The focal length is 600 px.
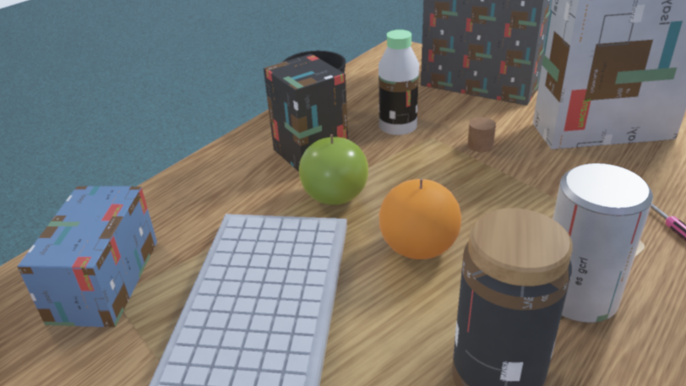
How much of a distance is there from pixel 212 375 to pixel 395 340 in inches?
5.97

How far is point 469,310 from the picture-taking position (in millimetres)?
402

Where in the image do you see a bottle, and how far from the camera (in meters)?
(398, 84), 0.739 meters

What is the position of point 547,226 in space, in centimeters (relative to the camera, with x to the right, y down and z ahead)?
(13.2, 2.2, 39.0)

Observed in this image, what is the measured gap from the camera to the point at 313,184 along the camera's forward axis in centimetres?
62.5

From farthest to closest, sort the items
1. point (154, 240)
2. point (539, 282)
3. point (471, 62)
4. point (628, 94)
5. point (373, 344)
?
point (471, 62)
point (628, 94)
point (154, 240)
point (373, 344)
point (539, 282)

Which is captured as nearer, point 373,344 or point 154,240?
point 373,344

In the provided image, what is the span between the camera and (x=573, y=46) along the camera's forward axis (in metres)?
0.66

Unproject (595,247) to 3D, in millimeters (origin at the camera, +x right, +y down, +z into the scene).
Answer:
(192, 41, 460)

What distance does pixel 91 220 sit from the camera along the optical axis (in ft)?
1.76

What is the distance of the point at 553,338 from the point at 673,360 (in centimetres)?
14.3

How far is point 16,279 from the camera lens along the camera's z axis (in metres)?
0.58

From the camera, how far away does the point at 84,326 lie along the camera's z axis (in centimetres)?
53.0

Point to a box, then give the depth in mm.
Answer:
[89,257], 495 mm

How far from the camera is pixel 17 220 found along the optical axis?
7.372ft

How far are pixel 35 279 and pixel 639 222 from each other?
0.48 m

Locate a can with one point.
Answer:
(601, 236)

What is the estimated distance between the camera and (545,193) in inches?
26.14

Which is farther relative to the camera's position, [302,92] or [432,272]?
[302,92]

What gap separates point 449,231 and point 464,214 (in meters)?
0.10
